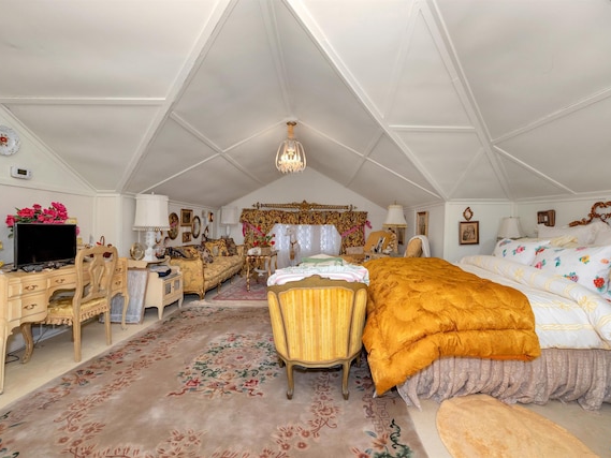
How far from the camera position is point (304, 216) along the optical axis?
7854 millimetres

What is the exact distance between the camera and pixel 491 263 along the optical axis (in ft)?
10.5

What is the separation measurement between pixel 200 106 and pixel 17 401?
120 inches

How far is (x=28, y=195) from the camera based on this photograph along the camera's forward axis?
301 cm

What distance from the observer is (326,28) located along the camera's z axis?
8.60ft

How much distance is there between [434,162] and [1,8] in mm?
4356

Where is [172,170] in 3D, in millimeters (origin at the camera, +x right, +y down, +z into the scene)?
(-1963, -875, 4360)

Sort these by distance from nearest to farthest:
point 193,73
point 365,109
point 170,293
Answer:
point 193,73
point 365,109
point 170,293

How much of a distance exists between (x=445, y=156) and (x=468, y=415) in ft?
10.0

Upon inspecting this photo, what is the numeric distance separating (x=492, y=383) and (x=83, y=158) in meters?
4.55

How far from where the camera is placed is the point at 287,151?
4131 mm

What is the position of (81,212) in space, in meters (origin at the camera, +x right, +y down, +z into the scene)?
(-2.82, -0.20, 3.74)

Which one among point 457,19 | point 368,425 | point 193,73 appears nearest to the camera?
point 368,425

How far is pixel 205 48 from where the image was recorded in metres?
2.60

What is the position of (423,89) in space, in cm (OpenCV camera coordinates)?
(121, -143, 296)

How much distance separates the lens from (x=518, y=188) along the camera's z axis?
4.17 metres

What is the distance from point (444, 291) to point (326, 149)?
13.4ft

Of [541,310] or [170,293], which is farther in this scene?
[170,293]

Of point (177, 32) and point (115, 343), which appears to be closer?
point (177, 32)

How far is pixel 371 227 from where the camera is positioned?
25.8ft

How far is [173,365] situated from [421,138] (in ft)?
12.1

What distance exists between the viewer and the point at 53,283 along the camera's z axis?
2.53 meters

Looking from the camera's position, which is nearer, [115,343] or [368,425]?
[368,425]
